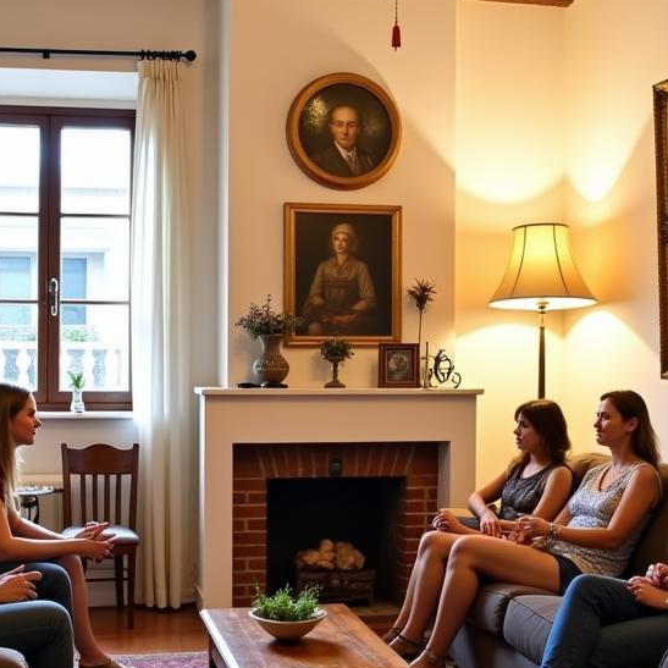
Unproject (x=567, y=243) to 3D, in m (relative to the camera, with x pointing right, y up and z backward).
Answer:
(1.09, 0.42, -5.12)

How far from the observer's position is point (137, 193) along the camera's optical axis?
17.7 feet

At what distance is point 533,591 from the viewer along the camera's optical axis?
364 cm

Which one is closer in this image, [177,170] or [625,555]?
[625,555]

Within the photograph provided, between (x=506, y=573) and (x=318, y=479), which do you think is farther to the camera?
(x=318, y=479)

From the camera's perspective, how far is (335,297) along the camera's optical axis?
17.0ft

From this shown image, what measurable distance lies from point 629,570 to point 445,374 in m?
1.75

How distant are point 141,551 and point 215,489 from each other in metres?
0.69

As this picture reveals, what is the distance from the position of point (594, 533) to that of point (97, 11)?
350cm

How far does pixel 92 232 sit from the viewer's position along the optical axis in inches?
222

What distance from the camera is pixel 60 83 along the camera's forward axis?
5488mm

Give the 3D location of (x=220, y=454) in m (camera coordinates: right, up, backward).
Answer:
(-0.52, -0.56, -4.89)

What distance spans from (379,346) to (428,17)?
1605 millimetres

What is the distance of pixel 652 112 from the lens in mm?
4727

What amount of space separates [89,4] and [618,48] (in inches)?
100

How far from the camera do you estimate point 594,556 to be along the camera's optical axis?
3735 millimetres

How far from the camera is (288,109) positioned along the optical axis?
5.20 meters

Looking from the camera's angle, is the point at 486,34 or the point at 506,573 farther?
the point at 486,34

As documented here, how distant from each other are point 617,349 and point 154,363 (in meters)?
2.21

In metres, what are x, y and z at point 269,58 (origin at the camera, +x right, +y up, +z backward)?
(-0.31, 1.29, -5.18)

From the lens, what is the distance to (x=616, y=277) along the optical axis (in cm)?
505
